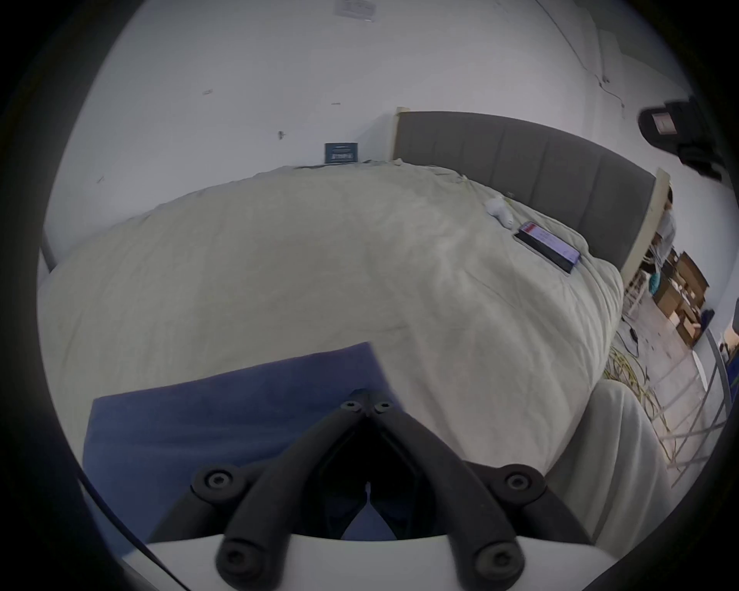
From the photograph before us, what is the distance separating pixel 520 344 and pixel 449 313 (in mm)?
90

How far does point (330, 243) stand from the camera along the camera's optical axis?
308mm

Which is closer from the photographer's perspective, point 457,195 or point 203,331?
point 203,331

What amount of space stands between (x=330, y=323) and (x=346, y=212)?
10.39 inches

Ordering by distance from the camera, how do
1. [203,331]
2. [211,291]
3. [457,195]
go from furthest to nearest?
[457,195], [211,291], [203,331]

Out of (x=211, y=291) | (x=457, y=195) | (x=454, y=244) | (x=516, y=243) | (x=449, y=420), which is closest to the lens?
(x=449, y=420)

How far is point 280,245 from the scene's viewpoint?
0.30 meters

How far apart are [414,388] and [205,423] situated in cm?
16.4

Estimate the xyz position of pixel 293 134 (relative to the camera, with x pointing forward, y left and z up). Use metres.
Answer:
(0.820, 0.366, 0.775)

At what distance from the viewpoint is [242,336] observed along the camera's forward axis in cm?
18.1

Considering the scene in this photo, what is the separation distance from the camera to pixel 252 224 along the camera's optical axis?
346 millimetres

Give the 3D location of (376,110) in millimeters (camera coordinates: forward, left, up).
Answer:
(898, -35, 1005)

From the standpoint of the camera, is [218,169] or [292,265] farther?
[218,169]

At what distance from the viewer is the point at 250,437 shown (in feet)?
0.36

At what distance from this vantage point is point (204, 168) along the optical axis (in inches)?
27.43

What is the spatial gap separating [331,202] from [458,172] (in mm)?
560

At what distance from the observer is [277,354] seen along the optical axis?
173 mm

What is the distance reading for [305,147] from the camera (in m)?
0.89

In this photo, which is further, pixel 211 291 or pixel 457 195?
pixel 457 195

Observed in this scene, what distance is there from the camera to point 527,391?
15.9cm

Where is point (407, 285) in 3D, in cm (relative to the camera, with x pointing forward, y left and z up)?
(25.4, -4.3, 1.3)

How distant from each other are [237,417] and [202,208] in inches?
22.49

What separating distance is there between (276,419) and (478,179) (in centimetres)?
83.0
